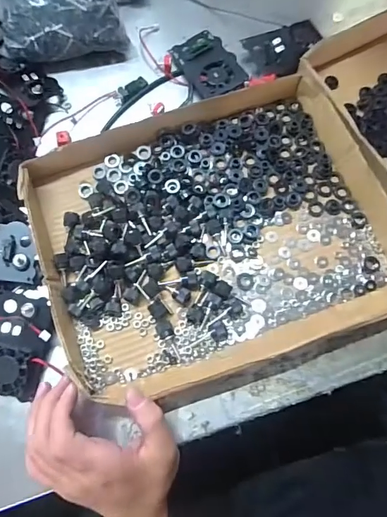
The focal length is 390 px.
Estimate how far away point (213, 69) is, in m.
0.45
